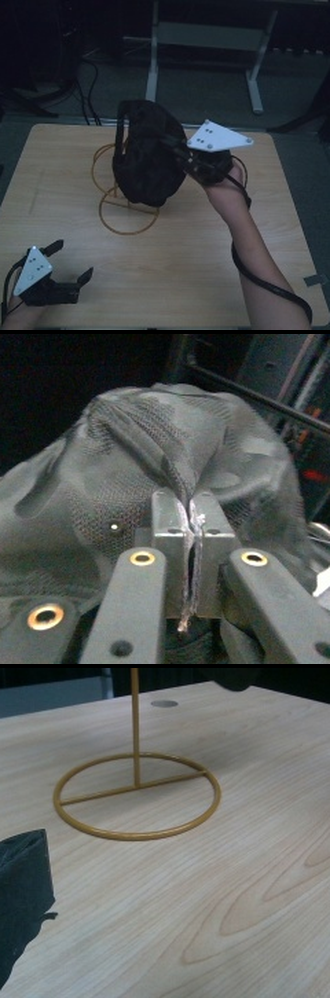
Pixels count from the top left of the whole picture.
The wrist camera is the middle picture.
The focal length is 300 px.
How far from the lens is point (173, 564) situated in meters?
0.083

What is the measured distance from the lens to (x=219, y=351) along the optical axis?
137.6cm

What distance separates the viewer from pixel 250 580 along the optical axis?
66 millimetres

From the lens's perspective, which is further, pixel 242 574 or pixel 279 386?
pixel 279 386

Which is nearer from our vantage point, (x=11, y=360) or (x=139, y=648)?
(x=139, y=648)

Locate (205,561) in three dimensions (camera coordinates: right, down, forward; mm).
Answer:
(11, 17, 83)

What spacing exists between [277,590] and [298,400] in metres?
2.115

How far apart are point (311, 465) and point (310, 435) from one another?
216 millimetres

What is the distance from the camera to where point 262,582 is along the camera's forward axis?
0.213 feet

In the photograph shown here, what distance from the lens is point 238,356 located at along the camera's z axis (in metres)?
1.347

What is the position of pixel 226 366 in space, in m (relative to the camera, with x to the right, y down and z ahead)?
(0.280, -0.612, 1.388)

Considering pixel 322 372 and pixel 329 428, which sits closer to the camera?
pixel 329 428

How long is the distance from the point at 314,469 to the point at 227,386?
2.977 ft

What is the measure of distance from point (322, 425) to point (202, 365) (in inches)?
26.97

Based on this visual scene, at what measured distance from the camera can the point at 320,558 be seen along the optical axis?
5.920 ft

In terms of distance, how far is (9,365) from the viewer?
902mm

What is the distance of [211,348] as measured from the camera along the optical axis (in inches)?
54.48

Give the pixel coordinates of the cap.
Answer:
[135, 513]
